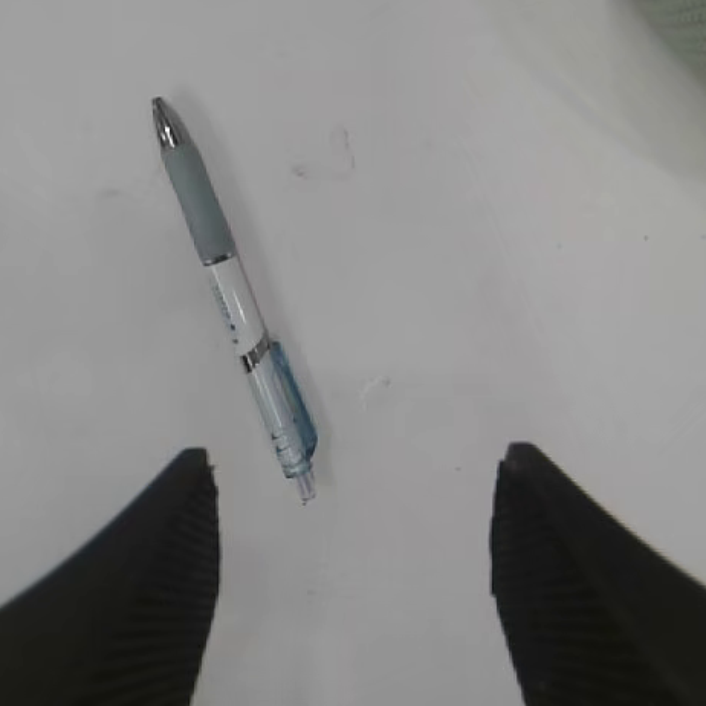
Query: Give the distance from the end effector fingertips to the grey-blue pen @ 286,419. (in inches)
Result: Approximately 5.9 inches.
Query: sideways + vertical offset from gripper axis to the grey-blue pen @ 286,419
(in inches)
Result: Left by 0.8 inches, down by 2.9 inches.
